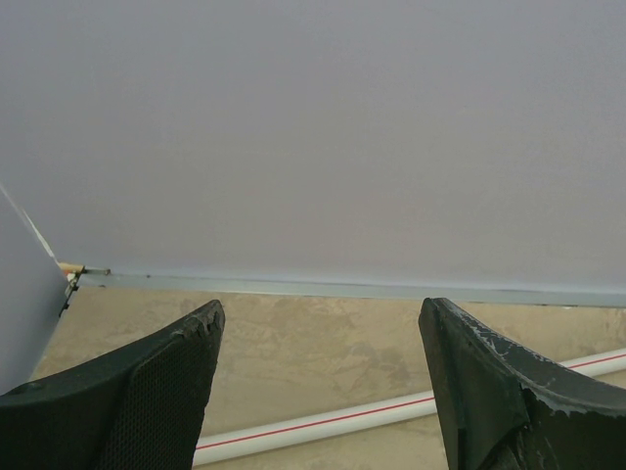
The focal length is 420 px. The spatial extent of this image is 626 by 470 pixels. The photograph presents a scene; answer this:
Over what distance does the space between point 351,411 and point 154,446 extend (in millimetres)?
406

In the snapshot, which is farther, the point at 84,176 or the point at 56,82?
the point at 84,176

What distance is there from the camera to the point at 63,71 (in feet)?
1.31

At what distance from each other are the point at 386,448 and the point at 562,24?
0.45m

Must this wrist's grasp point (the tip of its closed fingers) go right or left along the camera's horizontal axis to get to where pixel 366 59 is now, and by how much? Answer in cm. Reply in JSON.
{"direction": "right", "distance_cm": 4.2}

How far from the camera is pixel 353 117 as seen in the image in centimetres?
41.7

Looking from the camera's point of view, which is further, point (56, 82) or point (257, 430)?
point (257, 430)

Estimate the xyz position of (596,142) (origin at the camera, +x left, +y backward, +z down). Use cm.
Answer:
(-30.1, -41.8, -9.8)

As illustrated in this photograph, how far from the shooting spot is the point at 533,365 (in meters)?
0.08

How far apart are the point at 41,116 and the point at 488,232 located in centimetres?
51.2

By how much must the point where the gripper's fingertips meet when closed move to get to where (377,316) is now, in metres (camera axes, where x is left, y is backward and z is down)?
(-0.081, -0.412, 0.083)

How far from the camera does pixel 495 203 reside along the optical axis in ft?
1.60

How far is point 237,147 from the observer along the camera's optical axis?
0.45 meters

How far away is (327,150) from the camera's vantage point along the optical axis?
448mm

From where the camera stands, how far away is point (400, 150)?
1.450ft

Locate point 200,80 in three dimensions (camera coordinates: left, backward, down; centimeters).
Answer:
(10.3, -40.0, -14.2)

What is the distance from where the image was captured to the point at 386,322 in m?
0.55

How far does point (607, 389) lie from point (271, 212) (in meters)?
0.46

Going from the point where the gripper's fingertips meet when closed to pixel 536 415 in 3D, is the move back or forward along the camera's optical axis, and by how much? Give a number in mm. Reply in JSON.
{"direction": "back", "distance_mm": 81}

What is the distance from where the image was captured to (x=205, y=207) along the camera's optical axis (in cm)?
51.9

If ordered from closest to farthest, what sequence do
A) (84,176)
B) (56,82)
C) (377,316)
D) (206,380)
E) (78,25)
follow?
1. (206,380)
2. (78,25)
3. (56,82)
4. (84,176)
5. (377,316)

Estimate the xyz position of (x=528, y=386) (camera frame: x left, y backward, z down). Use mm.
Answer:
(-39, -72, 27)

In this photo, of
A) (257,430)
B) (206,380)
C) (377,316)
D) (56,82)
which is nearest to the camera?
(206,380)

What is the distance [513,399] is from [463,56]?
1.168 feet

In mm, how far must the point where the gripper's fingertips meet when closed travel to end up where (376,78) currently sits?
297

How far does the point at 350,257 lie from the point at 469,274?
17.6cm
